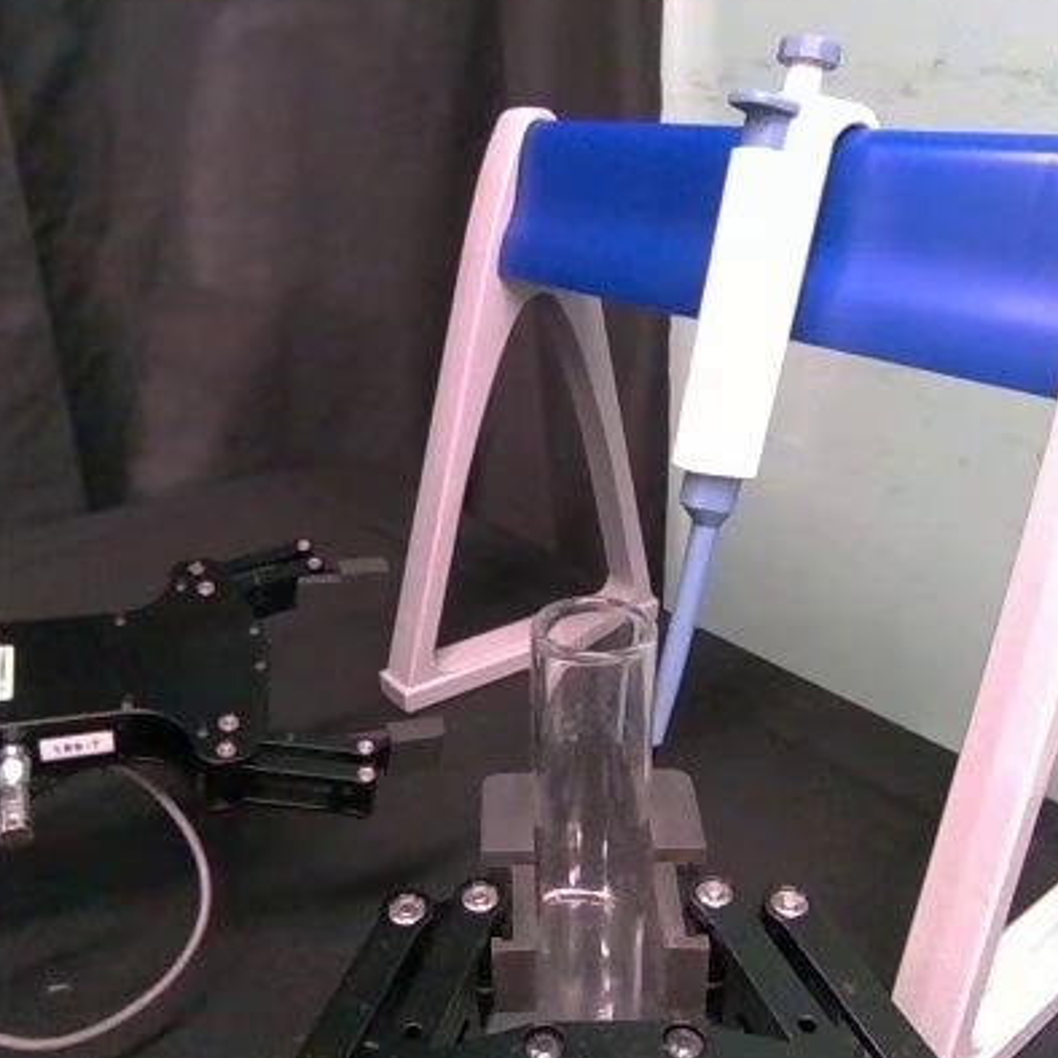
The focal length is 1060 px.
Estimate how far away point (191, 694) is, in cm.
32.6
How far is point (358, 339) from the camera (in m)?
0.821
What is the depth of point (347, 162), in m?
0.771
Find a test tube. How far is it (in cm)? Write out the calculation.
Location: (594, 812)
Opposite edges: (538, 809), (645, 809)
Span in pixels = 645 − 538 = 107 px
True span ≈ 1.5 cm
Depth = focal length × true span / span in pixels = 1060 × 1.5 / 107 = 14.9 cm
